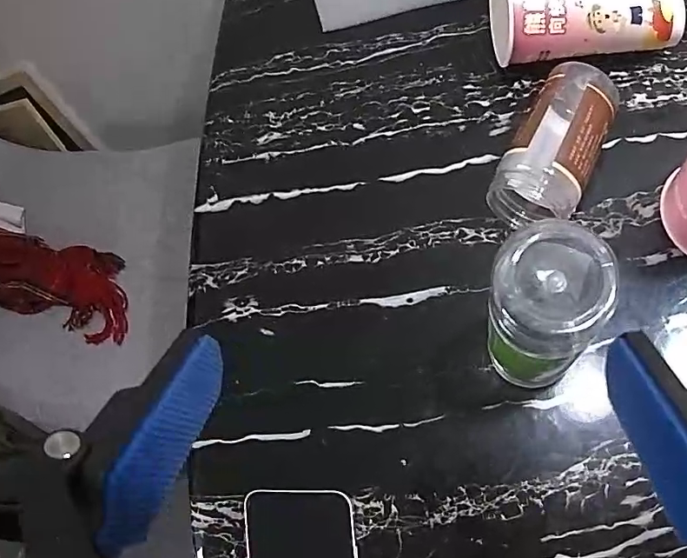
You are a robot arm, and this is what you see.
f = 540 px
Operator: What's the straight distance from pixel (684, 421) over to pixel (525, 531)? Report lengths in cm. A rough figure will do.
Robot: 26 cm
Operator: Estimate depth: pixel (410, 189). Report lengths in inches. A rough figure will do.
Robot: 16 in
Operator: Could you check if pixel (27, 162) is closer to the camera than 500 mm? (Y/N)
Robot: N
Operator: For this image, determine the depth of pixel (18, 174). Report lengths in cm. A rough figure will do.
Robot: 80 cm
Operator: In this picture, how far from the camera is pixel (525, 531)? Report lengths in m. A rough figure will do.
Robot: 0.29 m
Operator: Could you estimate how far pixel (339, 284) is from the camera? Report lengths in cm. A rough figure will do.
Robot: 38 cm
